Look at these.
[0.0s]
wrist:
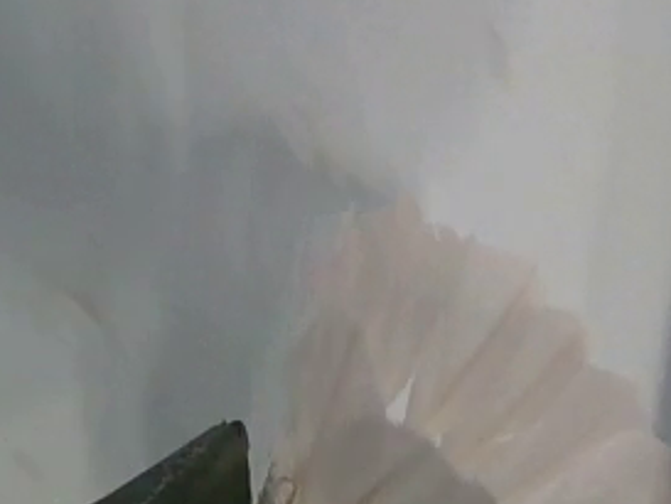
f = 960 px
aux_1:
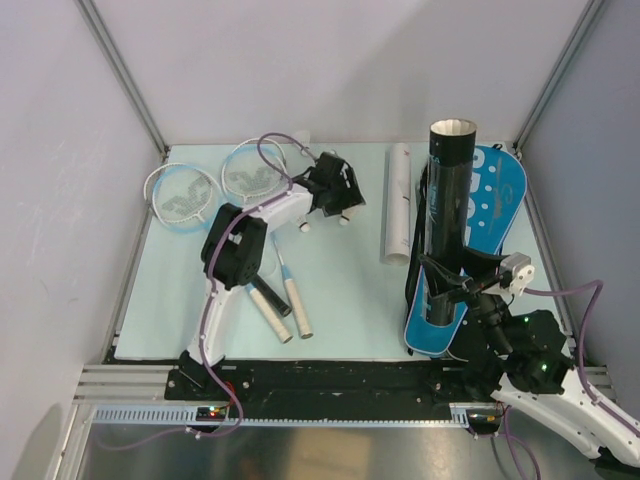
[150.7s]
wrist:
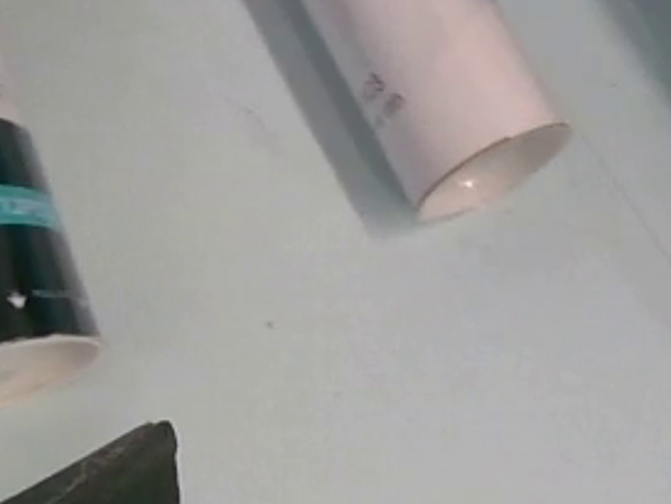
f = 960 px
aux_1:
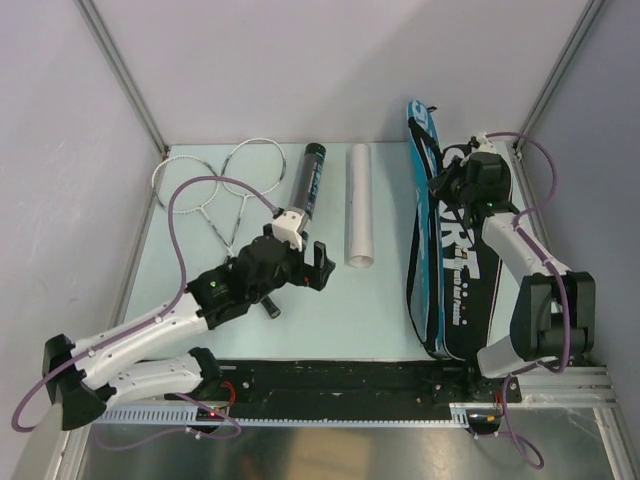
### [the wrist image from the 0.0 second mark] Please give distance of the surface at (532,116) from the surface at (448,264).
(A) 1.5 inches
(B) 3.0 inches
(A) 1.5 inches

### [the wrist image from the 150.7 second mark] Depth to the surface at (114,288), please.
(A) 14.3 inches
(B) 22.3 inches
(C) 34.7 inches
(A) 14.3 inches

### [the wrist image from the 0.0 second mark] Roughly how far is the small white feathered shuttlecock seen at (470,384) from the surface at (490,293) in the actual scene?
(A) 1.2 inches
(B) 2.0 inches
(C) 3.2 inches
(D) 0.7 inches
(D) 0.7 inches

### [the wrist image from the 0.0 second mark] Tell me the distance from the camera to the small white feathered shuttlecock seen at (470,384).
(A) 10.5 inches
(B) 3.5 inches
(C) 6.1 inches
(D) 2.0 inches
(C) 6.1 inches

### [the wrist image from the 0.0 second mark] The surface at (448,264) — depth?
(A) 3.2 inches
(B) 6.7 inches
(B) 6.7 inches

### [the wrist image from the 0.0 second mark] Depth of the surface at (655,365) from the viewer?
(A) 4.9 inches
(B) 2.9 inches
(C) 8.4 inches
(C) 8.4 inches

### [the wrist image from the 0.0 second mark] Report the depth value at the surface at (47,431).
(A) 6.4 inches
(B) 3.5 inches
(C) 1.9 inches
(A) 6.4 inches

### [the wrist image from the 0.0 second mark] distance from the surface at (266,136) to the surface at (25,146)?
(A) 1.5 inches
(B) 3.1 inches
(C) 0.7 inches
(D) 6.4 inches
(A) 1.5 inches

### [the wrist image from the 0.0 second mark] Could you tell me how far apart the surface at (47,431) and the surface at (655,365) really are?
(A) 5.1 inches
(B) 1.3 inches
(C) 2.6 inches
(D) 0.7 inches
(A) 5.1 inches

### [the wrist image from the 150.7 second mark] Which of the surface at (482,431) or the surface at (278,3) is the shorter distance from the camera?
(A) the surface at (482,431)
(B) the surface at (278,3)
(A) the surface at (482,431)

